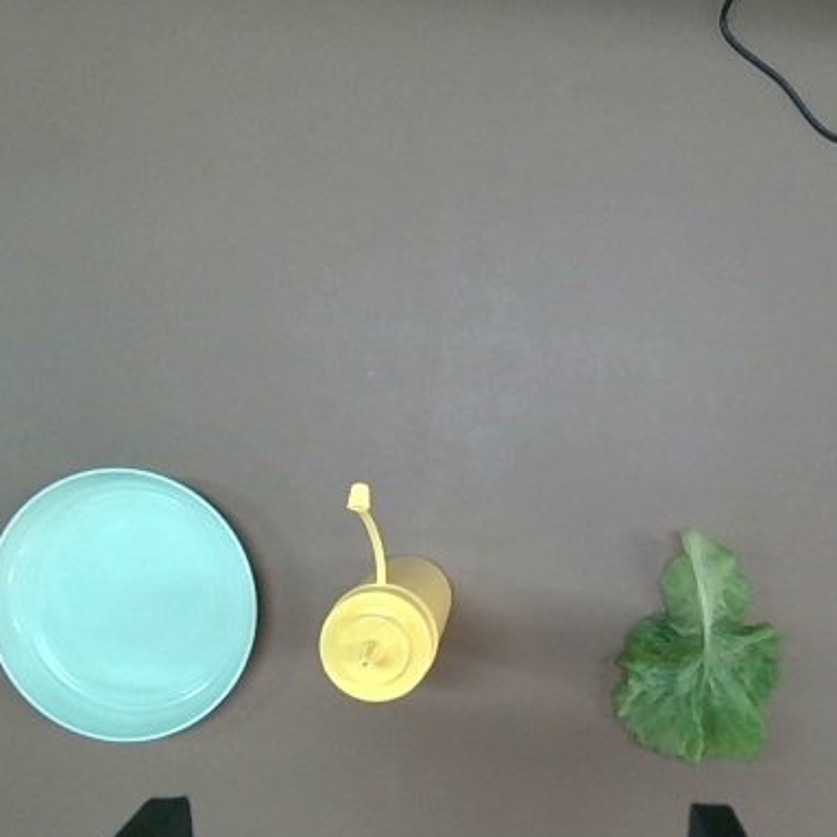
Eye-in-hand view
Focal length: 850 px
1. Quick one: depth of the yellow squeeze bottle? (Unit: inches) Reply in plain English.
17.9 in.
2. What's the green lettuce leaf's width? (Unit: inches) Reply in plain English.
roughly 4.2 in
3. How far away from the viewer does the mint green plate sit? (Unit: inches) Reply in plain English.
Roughly 24.3 in from the viewpoint.
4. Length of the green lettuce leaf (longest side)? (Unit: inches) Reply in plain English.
6.1 in or so.
